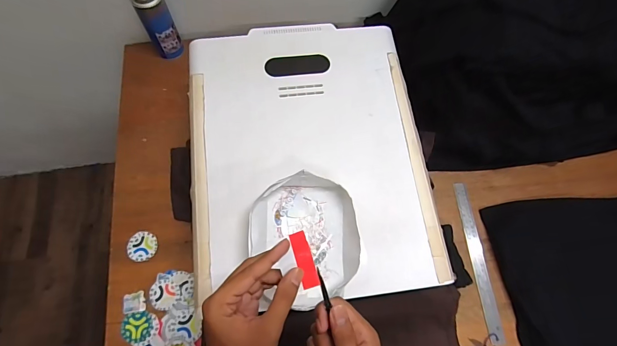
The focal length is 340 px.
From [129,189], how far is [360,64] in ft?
1.759

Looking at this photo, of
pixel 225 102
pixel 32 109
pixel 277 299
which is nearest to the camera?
pixel 277 299

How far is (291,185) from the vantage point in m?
0.544

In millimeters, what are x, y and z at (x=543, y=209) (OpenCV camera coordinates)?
(531, 82, 758)

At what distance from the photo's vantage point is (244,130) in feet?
1.921

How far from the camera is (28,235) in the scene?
145.8 cm

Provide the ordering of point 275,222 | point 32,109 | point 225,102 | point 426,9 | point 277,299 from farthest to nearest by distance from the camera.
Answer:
point 32,109, point 426,9, point 225,102, point 275,222, point 277,299

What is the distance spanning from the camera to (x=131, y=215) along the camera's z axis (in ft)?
2.281

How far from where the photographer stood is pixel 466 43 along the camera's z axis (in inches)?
23.70

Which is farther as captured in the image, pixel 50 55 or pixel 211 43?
pixel 50 55

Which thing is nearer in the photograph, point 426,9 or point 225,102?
point 225,102

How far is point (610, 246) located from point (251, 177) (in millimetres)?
812

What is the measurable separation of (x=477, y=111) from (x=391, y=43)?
0.216 metres

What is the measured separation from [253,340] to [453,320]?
48.0cm

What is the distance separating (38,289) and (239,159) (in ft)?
4.467

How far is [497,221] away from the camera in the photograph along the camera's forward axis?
724 mm

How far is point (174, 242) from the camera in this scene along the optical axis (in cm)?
69.1

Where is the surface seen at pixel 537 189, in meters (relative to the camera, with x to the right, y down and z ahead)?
(0.509, 0.036, 0.746)

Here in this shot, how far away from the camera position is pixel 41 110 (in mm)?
1473

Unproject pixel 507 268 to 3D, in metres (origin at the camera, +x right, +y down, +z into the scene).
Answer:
(0.405, 0.194, 0.685)

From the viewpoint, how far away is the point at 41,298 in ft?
4.492

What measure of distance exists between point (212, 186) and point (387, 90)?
0.359 m

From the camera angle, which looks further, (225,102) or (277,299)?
(225,102)
